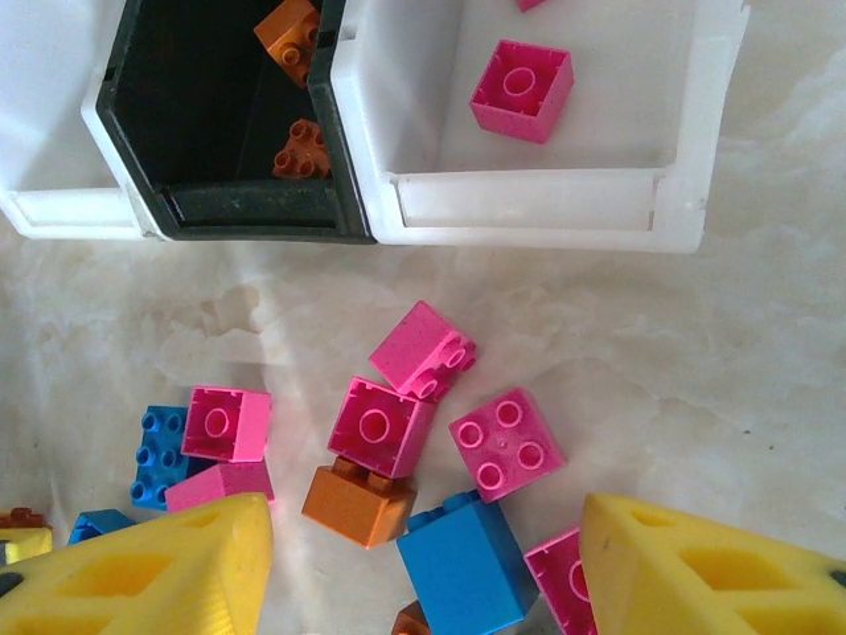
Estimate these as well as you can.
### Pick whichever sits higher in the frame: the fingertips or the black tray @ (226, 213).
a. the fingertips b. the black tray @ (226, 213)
b

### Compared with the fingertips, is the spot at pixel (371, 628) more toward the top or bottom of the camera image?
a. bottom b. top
a

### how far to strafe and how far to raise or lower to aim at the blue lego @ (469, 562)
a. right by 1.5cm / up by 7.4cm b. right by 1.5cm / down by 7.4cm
b

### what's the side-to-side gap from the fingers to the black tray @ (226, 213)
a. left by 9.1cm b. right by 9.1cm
a

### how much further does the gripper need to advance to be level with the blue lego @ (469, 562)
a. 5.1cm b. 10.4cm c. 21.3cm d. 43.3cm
a

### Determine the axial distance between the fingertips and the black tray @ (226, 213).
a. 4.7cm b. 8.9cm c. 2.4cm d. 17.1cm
d

